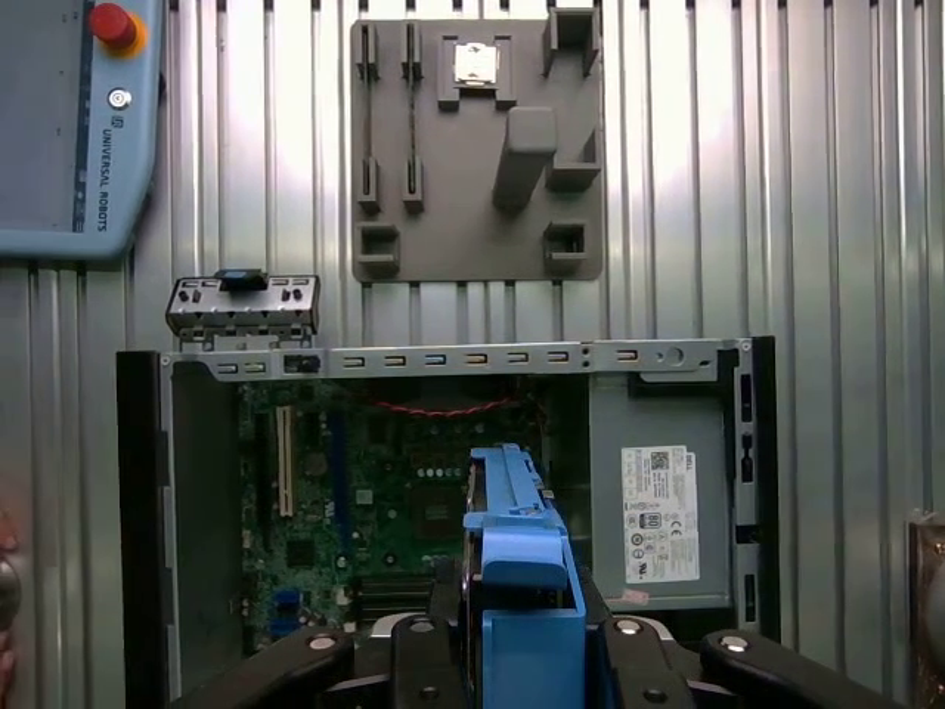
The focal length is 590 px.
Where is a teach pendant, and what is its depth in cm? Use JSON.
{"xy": [68, 124], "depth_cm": 45.1}
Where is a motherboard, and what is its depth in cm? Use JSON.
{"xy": [399, 489], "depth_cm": 46.9}
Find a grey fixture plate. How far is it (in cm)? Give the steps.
Position in the image: (476, 146)
Edge pixels: (352, 146), (603, 142)
Size in the image = sqrt((603 - 352)^2 + (146 - 142)^2) = 251 px
Actual size: about 20.1 cm
Depth = focal length * actual size / size in the image = 590 * 20.1 / 251 = 47.2 cm
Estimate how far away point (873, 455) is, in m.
0.492
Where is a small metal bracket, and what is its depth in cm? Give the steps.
Position in the image: (241, 302)
Edge pixels: (166, 310), (316, 310)
Size in the image = 316 - 166 = 150 px
Actual size: about 9.0 cm
Depth = focal length * actual size / size in the image = 590 * 9.0 / 150 = 35.4 cm
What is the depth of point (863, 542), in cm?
49.2
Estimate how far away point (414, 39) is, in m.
0.458
